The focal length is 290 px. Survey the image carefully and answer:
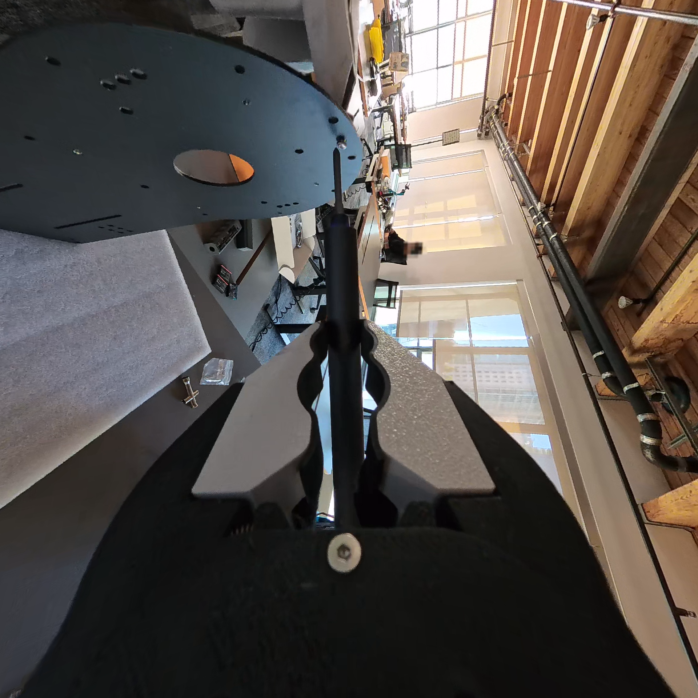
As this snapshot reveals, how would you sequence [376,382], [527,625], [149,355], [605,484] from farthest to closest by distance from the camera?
[605,484] > [149,355] > [376,382] > [527,625]

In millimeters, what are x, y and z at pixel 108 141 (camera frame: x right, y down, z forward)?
(-102, -88, 124)

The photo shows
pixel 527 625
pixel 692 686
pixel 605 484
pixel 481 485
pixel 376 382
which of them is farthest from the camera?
pixel 605 484

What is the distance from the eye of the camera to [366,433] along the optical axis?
7.910ft

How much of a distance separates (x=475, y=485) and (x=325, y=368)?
214.3 centimetres

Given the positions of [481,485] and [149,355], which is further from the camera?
[149,355]

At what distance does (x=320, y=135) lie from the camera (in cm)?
12.7

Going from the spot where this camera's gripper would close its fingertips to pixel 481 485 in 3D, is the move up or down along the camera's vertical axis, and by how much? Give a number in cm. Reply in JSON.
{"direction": "down", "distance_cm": 4.3}

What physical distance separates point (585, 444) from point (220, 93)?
157.39 inches

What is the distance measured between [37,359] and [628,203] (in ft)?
13.039

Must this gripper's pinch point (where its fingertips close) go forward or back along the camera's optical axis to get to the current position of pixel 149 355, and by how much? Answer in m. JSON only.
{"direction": "forward", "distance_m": 0.189}

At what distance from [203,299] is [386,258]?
4694mm

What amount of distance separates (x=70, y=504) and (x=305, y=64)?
1.285 ft

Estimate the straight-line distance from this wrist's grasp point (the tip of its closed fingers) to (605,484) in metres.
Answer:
3.811

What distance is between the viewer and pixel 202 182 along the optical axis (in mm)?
167

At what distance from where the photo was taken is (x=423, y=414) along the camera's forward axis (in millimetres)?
82

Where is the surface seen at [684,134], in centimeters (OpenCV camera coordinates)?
(257.5, -165.0, 225.1)

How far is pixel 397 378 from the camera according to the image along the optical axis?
0.312 ft

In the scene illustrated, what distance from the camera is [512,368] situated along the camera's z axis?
3964mm

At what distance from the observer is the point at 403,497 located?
0.070m

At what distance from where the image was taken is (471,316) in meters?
4.584

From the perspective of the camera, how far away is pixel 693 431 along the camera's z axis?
221.6 centimetres

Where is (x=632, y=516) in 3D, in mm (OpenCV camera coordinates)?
(2502, 1481, 2585)

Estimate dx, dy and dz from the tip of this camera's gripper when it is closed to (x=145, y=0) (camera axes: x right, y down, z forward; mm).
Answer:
(-691, -1173, 844)

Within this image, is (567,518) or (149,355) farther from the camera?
(149,355)

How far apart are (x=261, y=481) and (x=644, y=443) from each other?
3.339 meters

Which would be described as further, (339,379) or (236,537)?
(339,379)
